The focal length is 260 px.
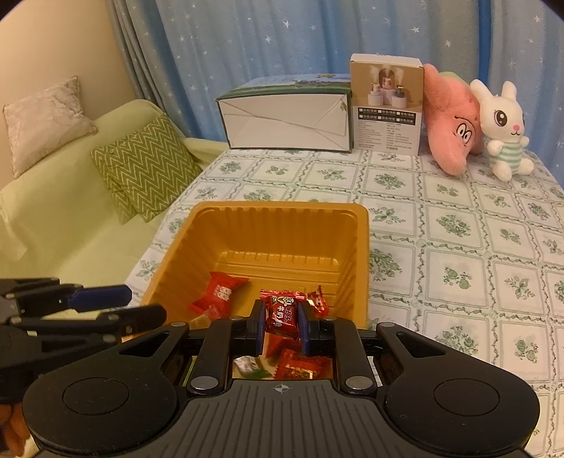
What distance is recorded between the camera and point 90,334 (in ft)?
0.344

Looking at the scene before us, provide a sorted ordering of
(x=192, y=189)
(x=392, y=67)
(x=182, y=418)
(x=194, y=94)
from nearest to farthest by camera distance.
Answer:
(x=182, y=418)
(x=392, y=67)
(x=192, y=189)
(x=194, y=94)

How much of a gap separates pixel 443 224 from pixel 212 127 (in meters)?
1.163

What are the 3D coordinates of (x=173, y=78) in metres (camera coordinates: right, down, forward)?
(-0.533, -0.829, 1.047)

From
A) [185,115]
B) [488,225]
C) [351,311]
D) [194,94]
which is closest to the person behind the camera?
[351,311]

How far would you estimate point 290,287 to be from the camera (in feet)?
0.996

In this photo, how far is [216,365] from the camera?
64 millimetres

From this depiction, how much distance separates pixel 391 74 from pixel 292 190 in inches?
10.94

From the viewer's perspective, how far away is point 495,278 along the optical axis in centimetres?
24.9

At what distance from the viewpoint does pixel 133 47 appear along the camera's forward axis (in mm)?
917

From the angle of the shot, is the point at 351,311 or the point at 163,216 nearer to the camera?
the point at 351,311

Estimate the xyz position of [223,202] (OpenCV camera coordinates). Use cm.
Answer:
(-7.2, -5.2, 32.5)

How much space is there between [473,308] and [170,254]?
35.1 centimetres

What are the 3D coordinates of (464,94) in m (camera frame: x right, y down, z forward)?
(0.344, -0.280, 0.346)

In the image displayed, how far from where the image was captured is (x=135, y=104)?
3.489 feet

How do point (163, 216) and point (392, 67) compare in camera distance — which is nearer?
point (392, 67)

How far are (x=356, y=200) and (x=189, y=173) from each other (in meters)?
0.955

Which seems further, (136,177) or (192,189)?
(136,177)

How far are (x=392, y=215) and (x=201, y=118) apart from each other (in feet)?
3.741

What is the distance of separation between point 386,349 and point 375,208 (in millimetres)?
321

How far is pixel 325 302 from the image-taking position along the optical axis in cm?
26.6

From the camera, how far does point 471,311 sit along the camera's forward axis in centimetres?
23.3

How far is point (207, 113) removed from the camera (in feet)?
3.695
